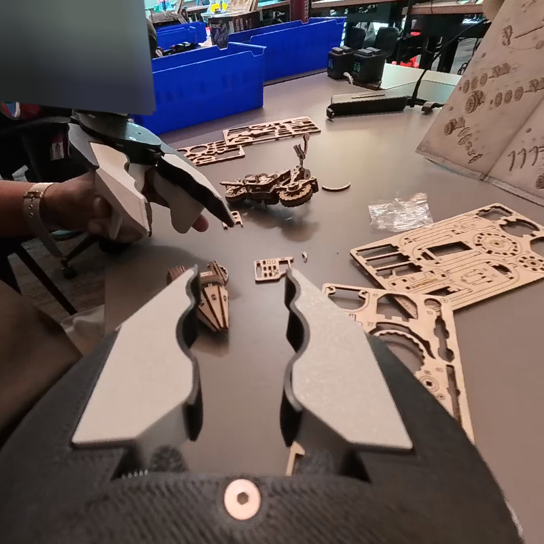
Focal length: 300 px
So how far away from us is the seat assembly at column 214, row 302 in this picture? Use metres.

0.217 m

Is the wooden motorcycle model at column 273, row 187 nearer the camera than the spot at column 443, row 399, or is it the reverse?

the spot at column 443, row 399

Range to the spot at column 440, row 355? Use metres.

0.202 m

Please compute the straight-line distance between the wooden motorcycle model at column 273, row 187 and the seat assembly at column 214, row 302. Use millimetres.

172 mm

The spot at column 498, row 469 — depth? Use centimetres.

15.2 cm

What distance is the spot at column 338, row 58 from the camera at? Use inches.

30.6 in

